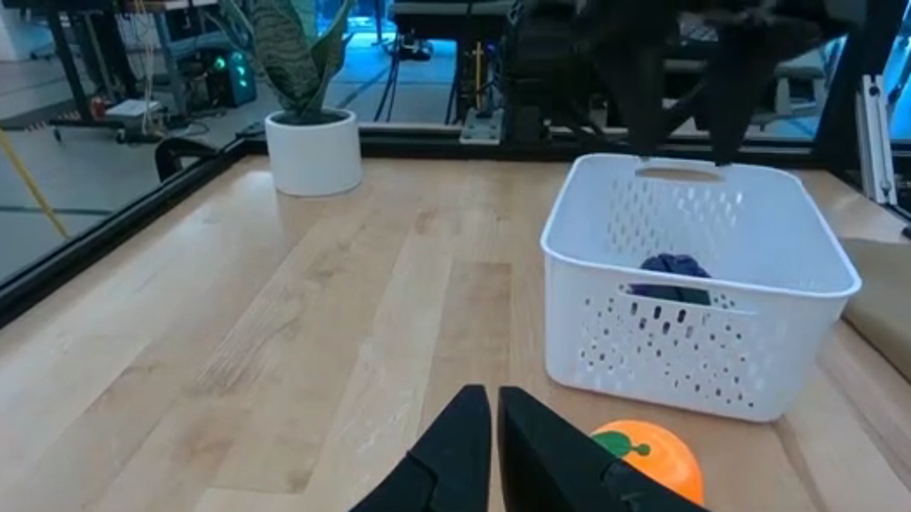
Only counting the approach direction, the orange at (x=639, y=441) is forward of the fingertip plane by 10.4 centimeters.
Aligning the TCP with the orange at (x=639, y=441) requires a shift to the right.
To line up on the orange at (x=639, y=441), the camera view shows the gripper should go down.
